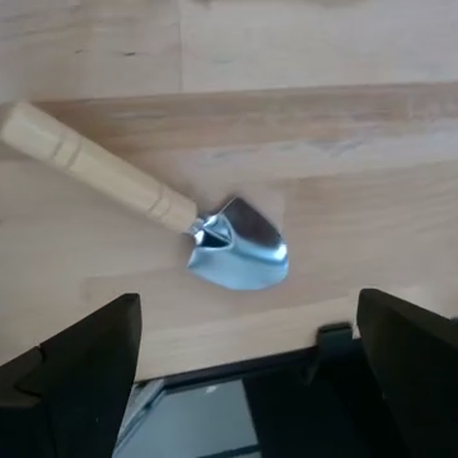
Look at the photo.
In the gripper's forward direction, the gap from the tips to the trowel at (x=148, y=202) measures 0.09m.
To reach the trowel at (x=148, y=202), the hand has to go left.
